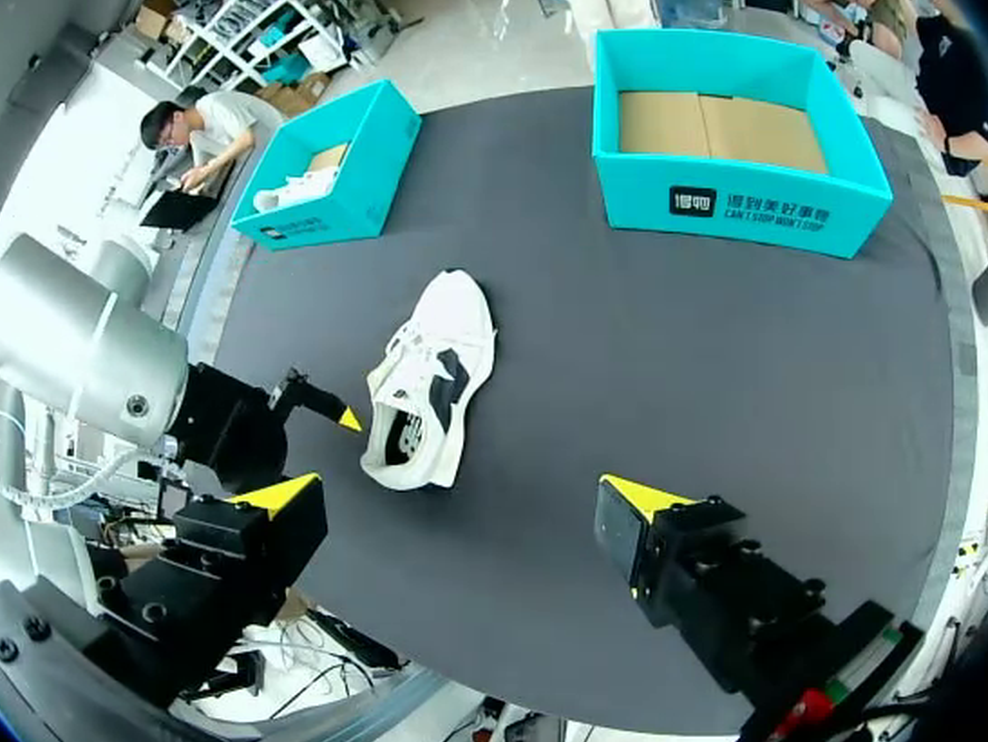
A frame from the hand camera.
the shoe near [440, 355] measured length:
11.2 inches.
